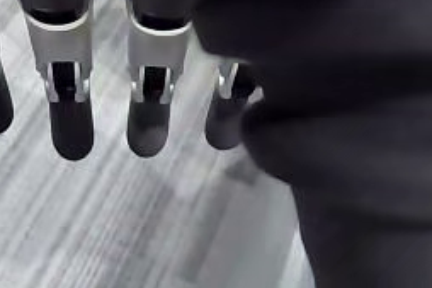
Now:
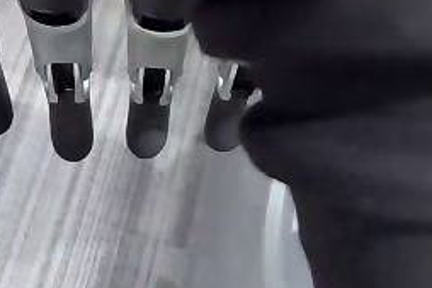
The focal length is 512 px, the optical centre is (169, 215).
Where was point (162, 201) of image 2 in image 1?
[175, 227]
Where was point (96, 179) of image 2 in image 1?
[111, 193]
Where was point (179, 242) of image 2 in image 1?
[188, 276]
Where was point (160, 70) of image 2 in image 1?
on the gripper
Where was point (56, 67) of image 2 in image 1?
on the gripper
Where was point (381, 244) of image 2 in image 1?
on the gripper
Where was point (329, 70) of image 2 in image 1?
on the gripper
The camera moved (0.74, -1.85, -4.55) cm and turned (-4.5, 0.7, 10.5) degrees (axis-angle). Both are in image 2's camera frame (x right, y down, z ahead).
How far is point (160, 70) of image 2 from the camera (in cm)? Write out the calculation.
Same point in image 1: it moves with the camera, so can't triangulate
Estimated depth ≈ 15.8 cm
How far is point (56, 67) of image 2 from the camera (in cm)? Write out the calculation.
Same point in image 1: it moves with the camera, so can't triangulate
Estimated depth ≈ 16.9 cm
